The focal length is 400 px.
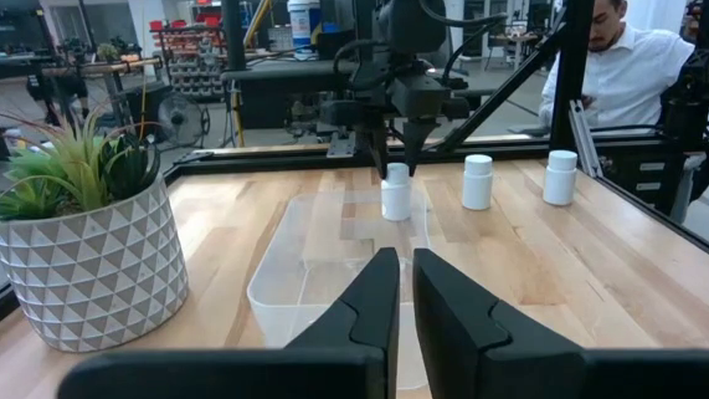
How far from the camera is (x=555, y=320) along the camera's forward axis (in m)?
0.36

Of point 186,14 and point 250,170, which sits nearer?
point 250,170

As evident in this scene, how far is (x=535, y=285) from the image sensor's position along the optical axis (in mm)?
409

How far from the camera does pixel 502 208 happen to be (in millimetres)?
571

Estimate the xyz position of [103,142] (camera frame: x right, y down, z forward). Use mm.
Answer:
(-215, -49, 350)

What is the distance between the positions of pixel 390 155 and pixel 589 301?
1.426 ft

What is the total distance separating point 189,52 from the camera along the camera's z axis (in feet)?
13.26

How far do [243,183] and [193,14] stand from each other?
4.17 m

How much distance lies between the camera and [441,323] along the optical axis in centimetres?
7.5

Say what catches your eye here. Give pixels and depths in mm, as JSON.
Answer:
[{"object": "white shirt", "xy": [645, 77], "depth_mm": 1106}]

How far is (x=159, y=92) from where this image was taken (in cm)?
375.4

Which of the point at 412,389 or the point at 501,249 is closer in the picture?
the point at 412,389

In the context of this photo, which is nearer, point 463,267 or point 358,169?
point 463,267

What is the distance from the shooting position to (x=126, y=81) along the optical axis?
3.84 meters

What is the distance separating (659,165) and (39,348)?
3.161 feet

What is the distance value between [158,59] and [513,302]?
4347 millimetres

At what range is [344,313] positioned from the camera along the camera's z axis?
0.225 feet

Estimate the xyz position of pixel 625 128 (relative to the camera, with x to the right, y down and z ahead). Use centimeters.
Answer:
(54.7, -14.3, 78.4)
